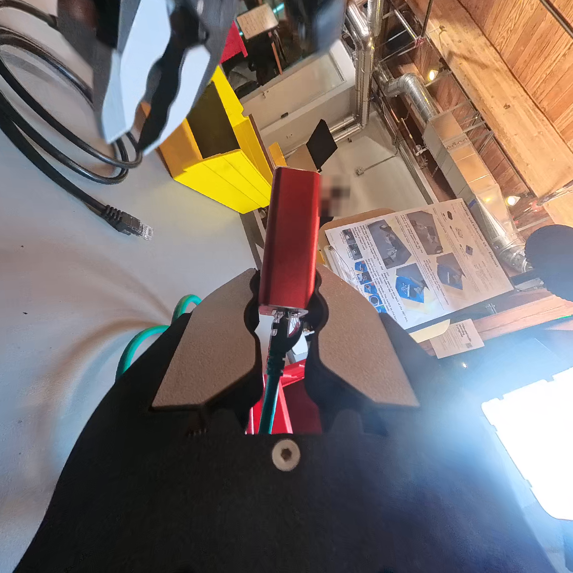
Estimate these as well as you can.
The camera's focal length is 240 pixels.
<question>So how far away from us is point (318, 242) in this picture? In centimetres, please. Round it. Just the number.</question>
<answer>59</answer>
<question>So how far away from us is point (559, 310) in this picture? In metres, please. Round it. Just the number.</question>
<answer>2.21</answer>
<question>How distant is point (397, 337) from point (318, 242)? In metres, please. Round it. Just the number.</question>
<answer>0.52</answer>
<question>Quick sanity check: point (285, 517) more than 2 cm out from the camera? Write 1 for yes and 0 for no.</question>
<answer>1</answer>
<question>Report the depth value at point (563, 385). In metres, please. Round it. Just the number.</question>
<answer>0.43</answer>
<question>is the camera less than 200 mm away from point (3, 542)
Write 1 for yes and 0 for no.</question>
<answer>1</answer>
